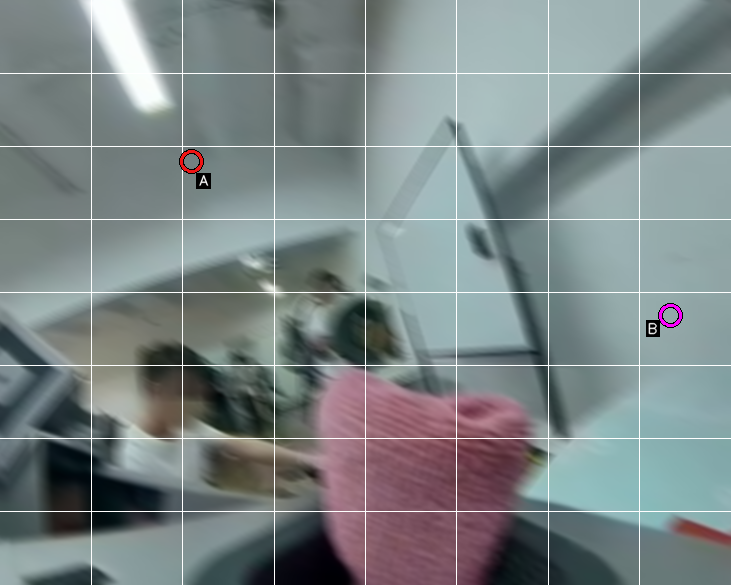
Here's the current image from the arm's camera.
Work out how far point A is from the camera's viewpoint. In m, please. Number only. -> 2.92
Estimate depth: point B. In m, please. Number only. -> 0.70
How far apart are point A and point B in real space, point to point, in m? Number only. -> 3.70
